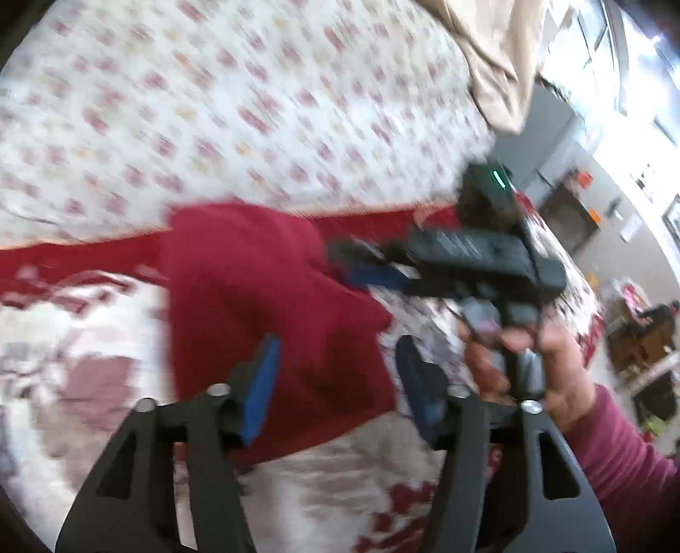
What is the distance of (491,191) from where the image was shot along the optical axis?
160 mm

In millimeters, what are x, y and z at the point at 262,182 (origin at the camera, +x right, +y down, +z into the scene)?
(-114, -150, 375)

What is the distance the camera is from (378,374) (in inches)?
9.31

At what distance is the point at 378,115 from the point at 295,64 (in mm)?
207

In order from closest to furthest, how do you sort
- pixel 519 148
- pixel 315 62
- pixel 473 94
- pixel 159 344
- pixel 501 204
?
pixel 501 204 → pixel 159 344 → pixel 315 62 → pixel 473 94 → pixel 519 148

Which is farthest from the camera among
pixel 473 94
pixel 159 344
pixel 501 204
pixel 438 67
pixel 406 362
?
pixel 473 94

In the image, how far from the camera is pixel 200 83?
0.859 feet

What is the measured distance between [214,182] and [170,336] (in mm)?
244

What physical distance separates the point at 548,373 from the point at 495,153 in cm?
87.8

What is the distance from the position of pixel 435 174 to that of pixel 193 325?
1.951ft

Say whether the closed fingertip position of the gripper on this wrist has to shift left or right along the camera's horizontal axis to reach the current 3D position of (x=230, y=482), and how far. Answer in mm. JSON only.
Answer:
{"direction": "left", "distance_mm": 25}

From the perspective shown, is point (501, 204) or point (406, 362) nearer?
point (406, 362)

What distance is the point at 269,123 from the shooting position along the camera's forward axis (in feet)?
1.137

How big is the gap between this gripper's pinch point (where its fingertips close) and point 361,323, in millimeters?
132

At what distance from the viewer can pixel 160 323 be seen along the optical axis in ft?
0.703

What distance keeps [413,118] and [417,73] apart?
0.114 metres

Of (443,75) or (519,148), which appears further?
(519,148)

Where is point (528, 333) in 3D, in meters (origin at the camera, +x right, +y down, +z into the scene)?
(0.138, 0.039, 0.148)

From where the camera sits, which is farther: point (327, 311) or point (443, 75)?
point (443, 75)

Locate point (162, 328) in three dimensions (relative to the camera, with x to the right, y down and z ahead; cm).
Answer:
(-17.0, 4.8, 21.1)

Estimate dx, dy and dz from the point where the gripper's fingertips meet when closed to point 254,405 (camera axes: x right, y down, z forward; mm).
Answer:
(-29, 10, -49)

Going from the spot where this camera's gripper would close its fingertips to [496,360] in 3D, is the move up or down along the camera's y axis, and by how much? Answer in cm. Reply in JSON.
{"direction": "down", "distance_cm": 2.3}

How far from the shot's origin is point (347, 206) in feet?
1.578

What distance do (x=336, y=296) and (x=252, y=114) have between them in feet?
0.996

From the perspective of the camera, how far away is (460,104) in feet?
1.775

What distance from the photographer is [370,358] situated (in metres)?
0.243

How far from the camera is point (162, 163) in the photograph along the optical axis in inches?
11.04
